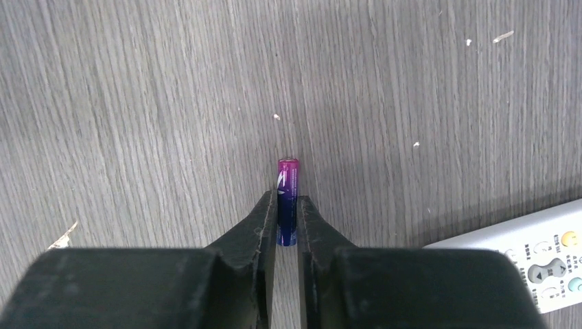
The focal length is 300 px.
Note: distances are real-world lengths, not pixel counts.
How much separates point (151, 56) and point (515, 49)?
0.178 m

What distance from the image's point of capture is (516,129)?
15.4 centimetres

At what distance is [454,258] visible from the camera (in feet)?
0.110

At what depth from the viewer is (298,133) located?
148 millimetres

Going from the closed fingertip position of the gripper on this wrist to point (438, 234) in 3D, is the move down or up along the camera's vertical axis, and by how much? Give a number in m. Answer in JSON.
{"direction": "down", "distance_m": 0.021}

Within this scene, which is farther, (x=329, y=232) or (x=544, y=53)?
(x=544, y=53)

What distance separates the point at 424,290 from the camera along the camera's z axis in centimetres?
3.1

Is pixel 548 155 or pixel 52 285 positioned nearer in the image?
pixel 52 285

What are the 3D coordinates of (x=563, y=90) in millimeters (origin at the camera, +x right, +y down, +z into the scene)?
(140, -39, 152)

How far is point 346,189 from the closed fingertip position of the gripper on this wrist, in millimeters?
31

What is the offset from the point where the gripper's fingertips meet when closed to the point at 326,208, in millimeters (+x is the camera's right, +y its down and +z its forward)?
(21, 5, 5)

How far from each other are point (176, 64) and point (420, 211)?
0.472 ft

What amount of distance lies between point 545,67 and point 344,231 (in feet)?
0.434

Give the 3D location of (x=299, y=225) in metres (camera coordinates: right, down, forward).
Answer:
(0.002, 0.021, 0.105)

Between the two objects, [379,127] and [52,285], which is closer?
[52,285]

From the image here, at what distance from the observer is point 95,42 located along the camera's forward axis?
136mm

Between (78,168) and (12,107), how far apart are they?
40 millimetres

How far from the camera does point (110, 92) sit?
0.140 metres

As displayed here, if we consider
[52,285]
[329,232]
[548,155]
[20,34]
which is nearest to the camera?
[52,285]

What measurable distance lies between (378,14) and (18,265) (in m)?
0.220

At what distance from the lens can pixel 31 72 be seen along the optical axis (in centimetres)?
13.7

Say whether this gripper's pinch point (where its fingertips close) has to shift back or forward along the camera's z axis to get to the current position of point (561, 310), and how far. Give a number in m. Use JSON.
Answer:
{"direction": "forward", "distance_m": 0.024}

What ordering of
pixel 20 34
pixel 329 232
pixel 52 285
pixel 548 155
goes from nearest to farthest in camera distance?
pixel 52 285 → pixel 329 232 → pixel 20 34 → pixel 548 155

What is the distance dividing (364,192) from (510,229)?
0.072 meters

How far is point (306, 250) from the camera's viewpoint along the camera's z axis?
0.254 ft

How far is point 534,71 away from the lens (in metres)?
0.150

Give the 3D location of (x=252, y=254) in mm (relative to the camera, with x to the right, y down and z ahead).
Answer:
(-10, 22, 72)
